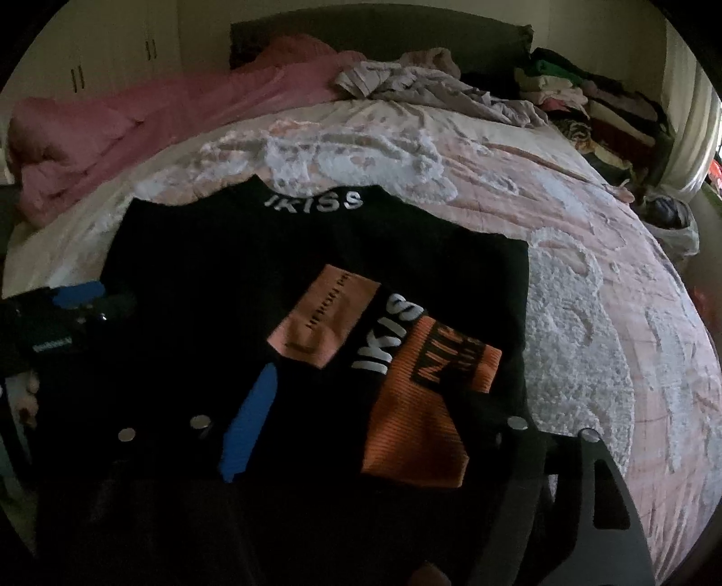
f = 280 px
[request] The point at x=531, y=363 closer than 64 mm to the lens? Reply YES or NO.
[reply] NO.
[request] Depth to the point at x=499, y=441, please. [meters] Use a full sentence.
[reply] From the viewpoint of this photo, the point at x=499, y=441 is 0.064 m away.
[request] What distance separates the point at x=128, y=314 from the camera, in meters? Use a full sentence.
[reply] The point at x=128, y=314 sits 0.152 m from the camera.
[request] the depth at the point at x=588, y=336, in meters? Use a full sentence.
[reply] Seen from the camera, the point at x=588, y=336 lies at a depth of 0.159 m.
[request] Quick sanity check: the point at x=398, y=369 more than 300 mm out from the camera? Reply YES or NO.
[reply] NO.
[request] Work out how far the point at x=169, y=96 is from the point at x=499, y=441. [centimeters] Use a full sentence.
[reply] The real-world distance between the point at x=169, y=96 and the point at x=499, y=441 is approximately 108.4 cm.
